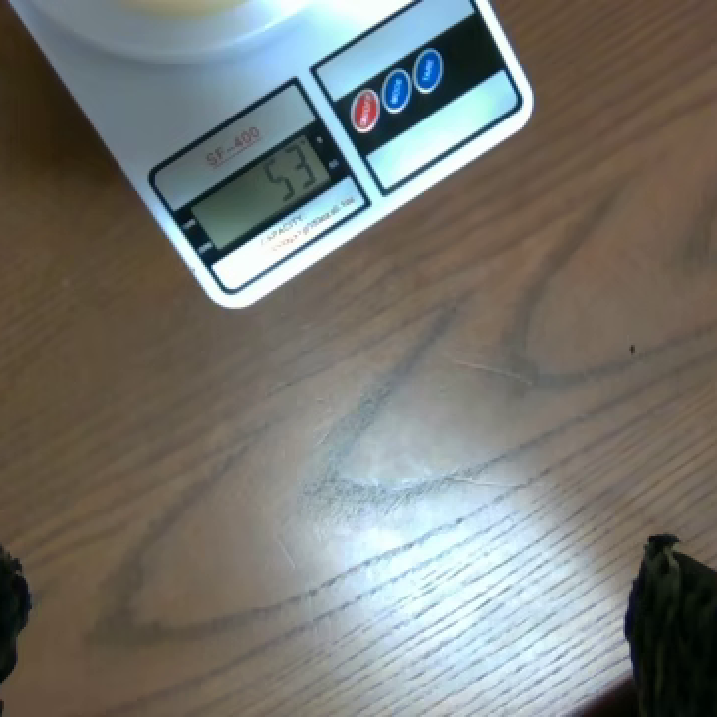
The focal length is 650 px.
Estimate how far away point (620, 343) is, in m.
0.285
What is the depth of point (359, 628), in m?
0.289
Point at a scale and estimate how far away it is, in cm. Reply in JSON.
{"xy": [285, 112], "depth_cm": 24.2}
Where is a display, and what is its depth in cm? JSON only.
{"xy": [281, 180], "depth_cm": 24.8}
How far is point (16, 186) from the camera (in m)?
0.257
